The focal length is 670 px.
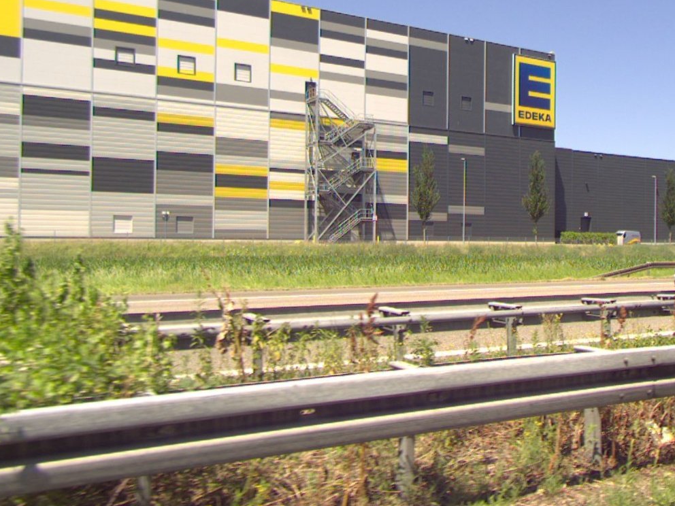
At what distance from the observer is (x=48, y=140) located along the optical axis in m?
70.5

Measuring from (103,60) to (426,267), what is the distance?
173 ft

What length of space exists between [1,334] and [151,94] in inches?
2947

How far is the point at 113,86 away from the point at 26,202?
14.4m

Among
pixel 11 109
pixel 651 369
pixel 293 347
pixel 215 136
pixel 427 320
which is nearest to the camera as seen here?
pixel 651 369

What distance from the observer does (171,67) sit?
75344mm

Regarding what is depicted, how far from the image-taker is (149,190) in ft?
245

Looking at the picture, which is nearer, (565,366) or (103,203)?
(565,366)

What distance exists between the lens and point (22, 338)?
3.24 meters

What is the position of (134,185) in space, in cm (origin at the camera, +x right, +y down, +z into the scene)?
(-2162, -704, 7416)

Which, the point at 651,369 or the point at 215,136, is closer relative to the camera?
the point at 651,369

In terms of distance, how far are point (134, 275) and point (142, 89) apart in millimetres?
52768

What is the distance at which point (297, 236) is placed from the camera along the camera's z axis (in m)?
66.2

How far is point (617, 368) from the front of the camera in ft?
12.5

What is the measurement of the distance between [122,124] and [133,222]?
397 inches

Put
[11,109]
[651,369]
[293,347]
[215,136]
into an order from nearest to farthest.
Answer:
[651,369] → [293,347] → [11,109] → [215,136]

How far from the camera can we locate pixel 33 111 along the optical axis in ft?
229

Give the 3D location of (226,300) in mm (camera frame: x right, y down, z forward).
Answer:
(-773, 318, 4874)

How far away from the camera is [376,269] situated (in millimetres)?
31022

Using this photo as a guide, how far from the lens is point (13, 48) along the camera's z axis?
226 ft

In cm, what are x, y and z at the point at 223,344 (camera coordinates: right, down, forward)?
(-81, 63, 497)

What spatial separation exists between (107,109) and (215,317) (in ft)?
240
